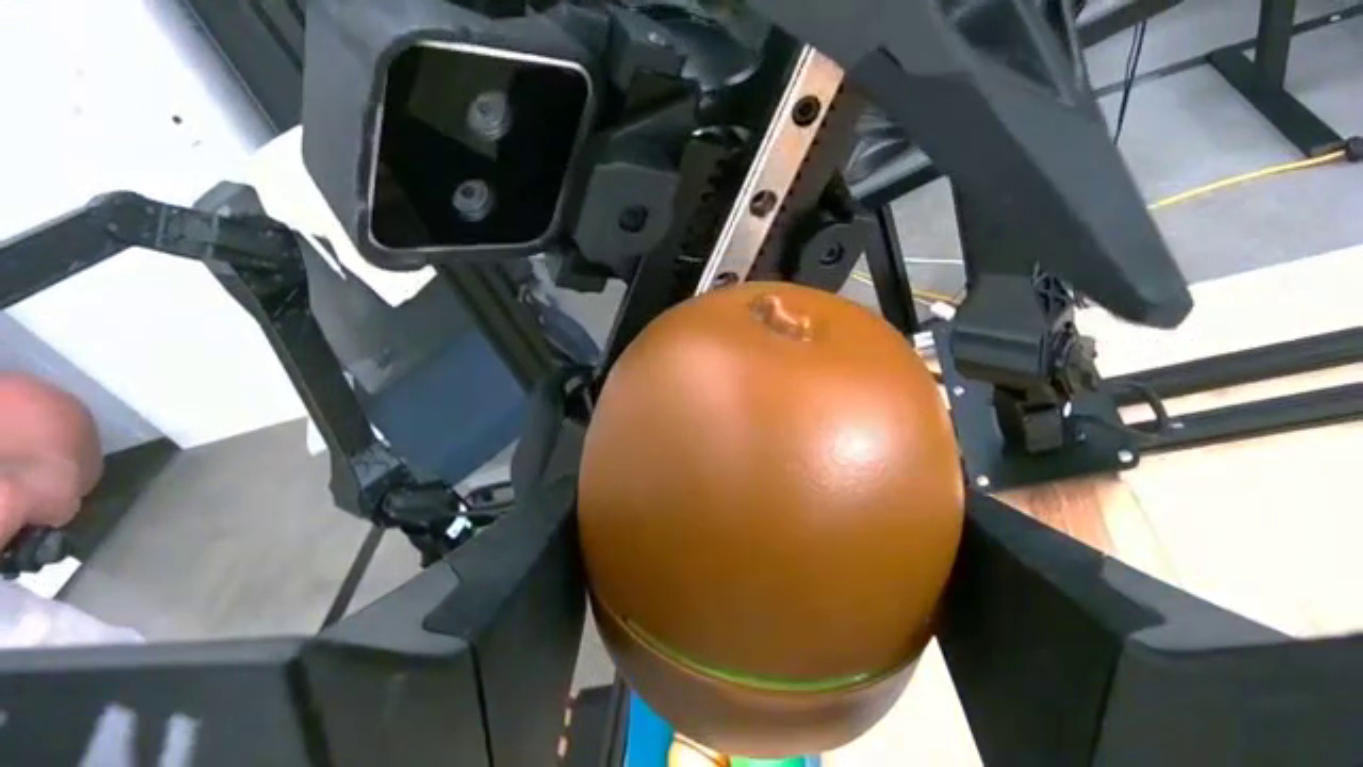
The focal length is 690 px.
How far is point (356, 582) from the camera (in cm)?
215.5
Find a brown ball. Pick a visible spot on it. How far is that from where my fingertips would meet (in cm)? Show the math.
Where the fingertips would meet: pixel (760, 501), depth ≈ 10.9 cm
Brown ball: pixel (774, 493), depth ≈ 7.2 cm
Forward = object depth - fingertip depth = 7.2 - 10.9 = -3.7 cm
Right of the fingertips ≈ -0.2 cm
Down from the fingertips ≈ -0.7 cm
Total distance = √(forward² + right² + down²) = √((-3.7)² + (-0.2)² + (-0.7)²) = 3.8 cm
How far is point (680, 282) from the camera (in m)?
0.161
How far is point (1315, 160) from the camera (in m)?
1.863
